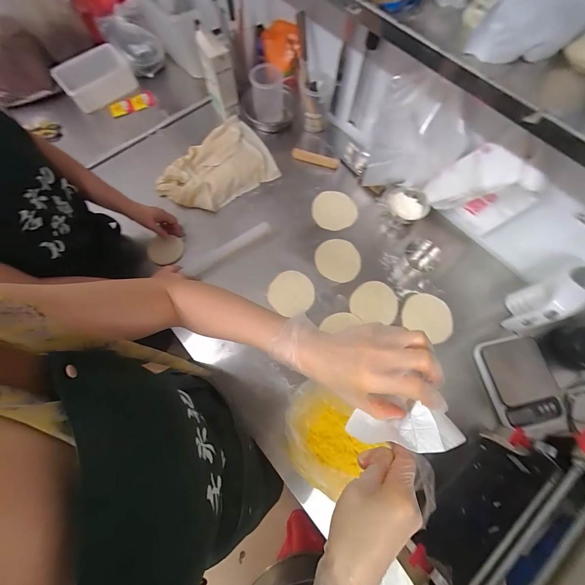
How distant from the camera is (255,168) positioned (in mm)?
874

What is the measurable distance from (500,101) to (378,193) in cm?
47.8

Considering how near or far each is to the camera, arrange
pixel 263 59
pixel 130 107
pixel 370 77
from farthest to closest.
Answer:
pixel 130 107
pixel 263 59
pixel 370 77

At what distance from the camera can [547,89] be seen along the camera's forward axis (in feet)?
1.233

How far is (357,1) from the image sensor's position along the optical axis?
1.442 ft

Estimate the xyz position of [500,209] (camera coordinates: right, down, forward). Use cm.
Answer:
(50.9, -20.3, 68.1)

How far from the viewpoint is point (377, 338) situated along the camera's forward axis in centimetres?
29.3

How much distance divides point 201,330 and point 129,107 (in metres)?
1.045

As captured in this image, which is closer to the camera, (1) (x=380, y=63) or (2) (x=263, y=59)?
(1) (x=380, y=63)

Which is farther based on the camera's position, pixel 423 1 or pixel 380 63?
pixel 380 63

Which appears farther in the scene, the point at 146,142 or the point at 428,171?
the point at 146,142

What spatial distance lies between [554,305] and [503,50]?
0.485m

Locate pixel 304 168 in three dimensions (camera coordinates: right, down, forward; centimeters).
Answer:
(3.8, -39.7, 89.0)

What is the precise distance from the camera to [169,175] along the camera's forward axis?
0.838 metres

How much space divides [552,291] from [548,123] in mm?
381

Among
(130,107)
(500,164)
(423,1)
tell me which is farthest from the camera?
(130,107)

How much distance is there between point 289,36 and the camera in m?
0.827

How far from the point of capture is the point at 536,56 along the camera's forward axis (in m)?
0.369

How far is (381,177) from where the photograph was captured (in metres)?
0.784

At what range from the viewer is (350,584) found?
0.223 meters

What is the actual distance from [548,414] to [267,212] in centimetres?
86.4

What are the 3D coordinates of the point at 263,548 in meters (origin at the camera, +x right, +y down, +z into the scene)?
(-0.120, 1.068, 1.165)

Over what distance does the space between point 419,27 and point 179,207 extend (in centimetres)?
69.2
